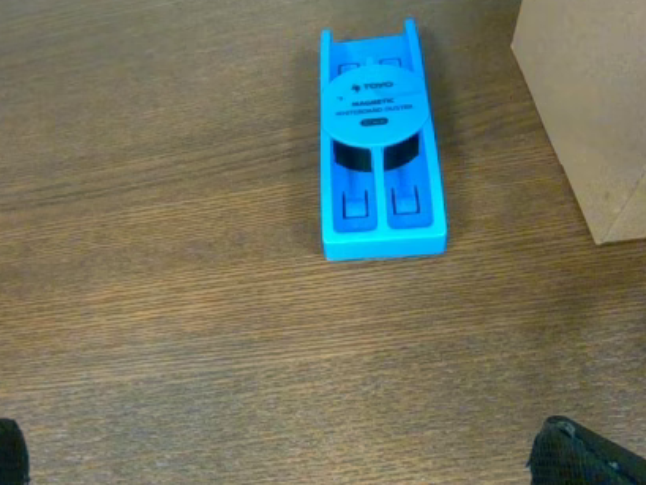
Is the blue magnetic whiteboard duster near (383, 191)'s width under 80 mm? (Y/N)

Y

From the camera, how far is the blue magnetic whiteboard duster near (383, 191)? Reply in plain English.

The camera is 222 mm from the blue magnetic whiteboard duster near (383, 191).

